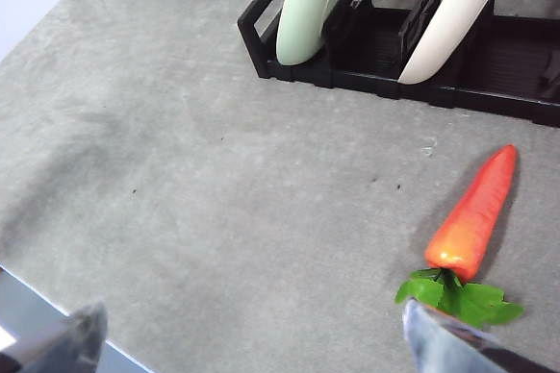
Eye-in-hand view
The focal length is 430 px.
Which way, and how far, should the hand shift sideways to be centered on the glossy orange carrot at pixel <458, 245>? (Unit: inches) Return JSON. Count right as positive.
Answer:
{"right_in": 5.8}
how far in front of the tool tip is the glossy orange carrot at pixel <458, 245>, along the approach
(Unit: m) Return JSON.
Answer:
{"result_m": 0.181}
